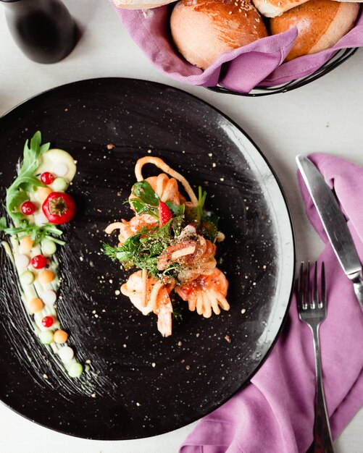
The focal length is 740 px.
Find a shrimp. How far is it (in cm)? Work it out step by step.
Position in the image: (152, 299)
Endpoints: (131, 274), (171, 333)
Apparent span = sqrt((171 - 131)**2 + (333 - 274)**2) = 71 px
Physical span ~ 5.6 cm
Depth = focal length * physical span / apparent span = 740 * 5.6 / 71 = 58.4 cm
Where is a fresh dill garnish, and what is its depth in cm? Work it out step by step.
Position in the image: (161, 236)
Endpoints: (114, 260), (205, 199)
Apparent span = sqrt((205 - 114)**2 + (260 - 199)**2) = 110 px
Physical span ~ 8.5 cm
Depth = focal length * physical span / apparent span = 740 * 8.5 / 110 = 57.2 cm
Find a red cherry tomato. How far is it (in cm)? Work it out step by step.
Position in the image: (59, 208)
Endpoints: (46, 200), (73, 216)
Apparent span = sqrt((73 - 46)**2 + (216 - 200)**2) = 31 px
Physical span ~ 2.6 cm
Depth = focal length * physical span / apparent span = 740 * 2.6 / 31 = 62.1 cm
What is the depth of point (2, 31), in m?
0.63
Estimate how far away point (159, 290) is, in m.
0.57
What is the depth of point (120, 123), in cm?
60.7
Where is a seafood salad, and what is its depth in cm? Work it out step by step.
Position in the image: (169, 247)
Endpoints: (148, 156), (170, 334)
Apparent span = sqrt((170 - 148)**2 + (334 - 156)**2) = 179 px
Physical span ~ 14.0 cm
Depth = focal length * physical span / apparent span = 740 * 14.0 / 179 = 57.9 cm
